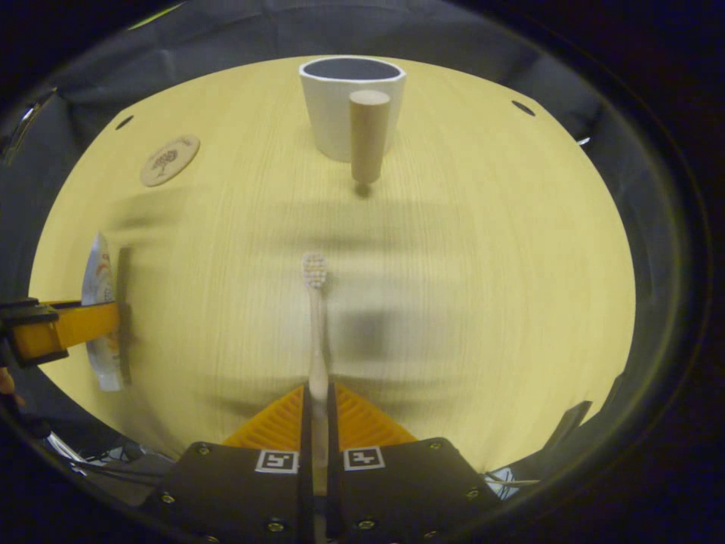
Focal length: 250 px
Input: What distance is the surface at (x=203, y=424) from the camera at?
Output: Roughly 13.7 centimeters
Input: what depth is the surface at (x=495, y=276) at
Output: Roughly 18.6 centimeters
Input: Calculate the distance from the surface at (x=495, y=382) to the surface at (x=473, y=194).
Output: Roughly 19.0 centimeters
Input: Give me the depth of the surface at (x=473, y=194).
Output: Roughly 20.5 centimeters
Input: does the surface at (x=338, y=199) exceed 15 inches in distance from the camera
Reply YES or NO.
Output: NO
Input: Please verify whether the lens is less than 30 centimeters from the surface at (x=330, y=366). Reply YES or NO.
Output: YES
